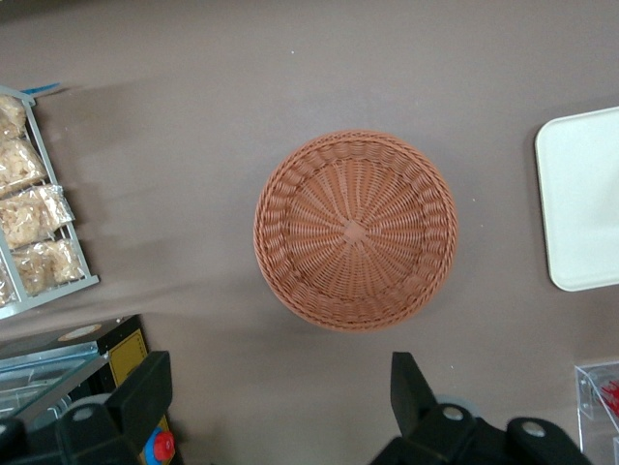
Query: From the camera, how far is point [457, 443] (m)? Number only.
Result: 0.092
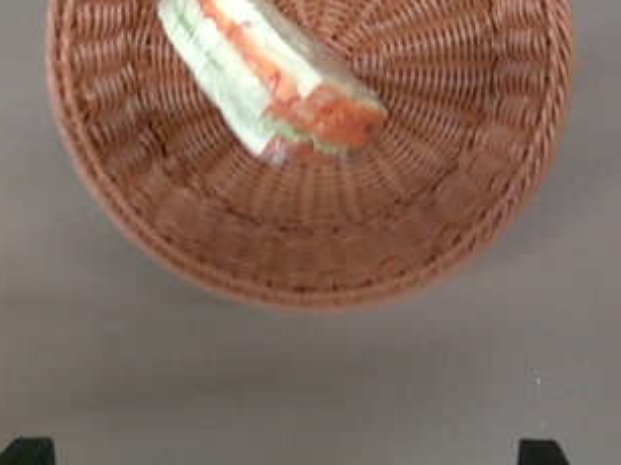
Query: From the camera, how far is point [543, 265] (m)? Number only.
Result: 0.531
